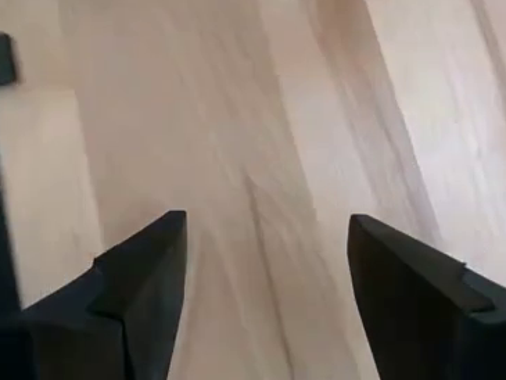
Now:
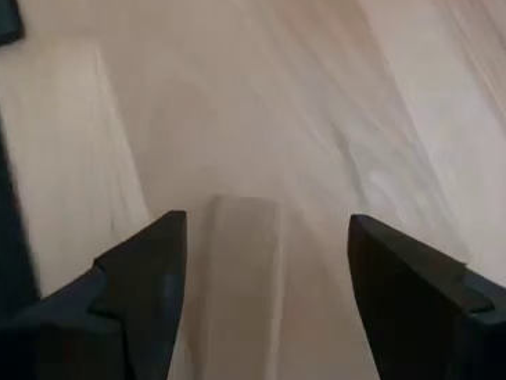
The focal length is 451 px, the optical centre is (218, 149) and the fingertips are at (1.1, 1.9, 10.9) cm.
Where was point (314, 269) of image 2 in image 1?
[219, 281]
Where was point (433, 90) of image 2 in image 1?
[321, 149]
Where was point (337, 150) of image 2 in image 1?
[245, 193]
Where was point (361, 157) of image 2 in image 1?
[262, 200]
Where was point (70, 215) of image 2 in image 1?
[44, 225]
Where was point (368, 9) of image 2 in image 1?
[282, 82]
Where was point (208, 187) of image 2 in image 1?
[146, 212]
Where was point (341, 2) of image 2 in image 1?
[262, 76]
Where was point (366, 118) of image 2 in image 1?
[270, 170]
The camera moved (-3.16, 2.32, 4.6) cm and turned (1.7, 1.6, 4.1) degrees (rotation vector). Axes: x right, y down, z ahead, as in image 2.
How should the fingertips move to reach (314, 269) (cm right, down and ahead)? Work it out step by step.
Same point in image 1: (219, 281)
Lens distortion: small
Without the rotation = (219, 281) rotated by (-1.7, -1.6, -4.1) degrees = (216, 296)
Disparity in x = 216 - 314 = -98 px
Pixels from centre = 216 - 218 = -2 px
Depth = (focal length * move right - pixels from centre * move ahead) / disparity = (451 * (-3.16) - (-2) * 4.6) / (-98) = (-1425.16 - (-9.2)) / (-98) = -1415.96 / (-98) = 14.4 cm
Right of the camera = (x - centre x) * depth / focal length = (314 - 218) * 14.4 / 451 = 3.1 cm
Down from the camera = (y - centre y) * depth / focal length = (269 - 149) * 14.4 / 451 = 3.8 cm
From the fingertips = (right, down, depth) - fingertips = (3.1, 3.8, 14.4) - (1.1, 1.9, 10.9) = (2.0, 1.9, 3.5) cm
Between the fingers? no
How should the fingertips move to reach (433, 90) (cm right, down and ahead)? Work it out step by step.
Same point in image 1: (321, 149)
Lens distortion: small
Without the rotation = (321, 149) rotated by (-1.7, -1.6, -4.1) degrees = (308, 155)
Disparity in x = 308 - 433 = -125 px
Pixels from centre = 308 - 218 = 90 px
Depth = (focal length * move right - pixels from centre * move ahead) / disparity = (451 * (-3.16) - 90 * 4.6) / (-125) = (-1425.16 - 414) / (-125) = -1839.16 / (-125) = 14.7 cm
Right of the camera = (x - centre x) * depth / focal length = (433 - 218) * 14.7 / 451 = 7.0 cm
Down from the camera = (y - centre y) * depth / focal length = (90 - 149) * 14.7 / 451 = -1.9 cm
From the fingertips = (right, down, depth) - fingertips = (7.0, -1.9, 14.7) - (1.1, 1.9, 10.9) = (5.9, -3.8, 3.8) cm
Between the fingers? no
